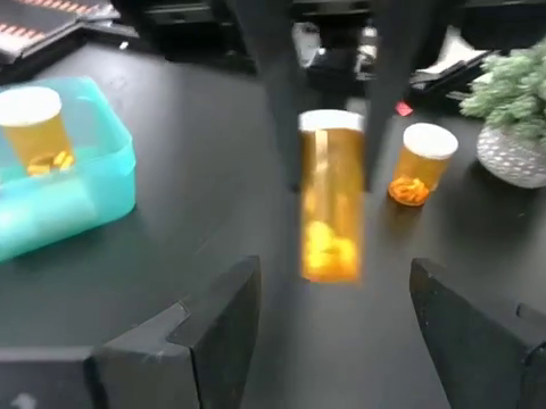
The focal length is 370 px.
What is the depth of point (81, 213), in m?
0.27
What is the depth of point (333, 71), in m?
0.49
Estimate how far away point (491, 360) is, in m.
0.07
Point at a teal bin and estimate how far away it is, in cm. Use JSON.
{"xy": [11, 209], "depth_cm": 23.5}
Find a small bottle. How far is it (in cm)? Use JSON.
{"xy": [429, 141], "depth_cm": 31.7}
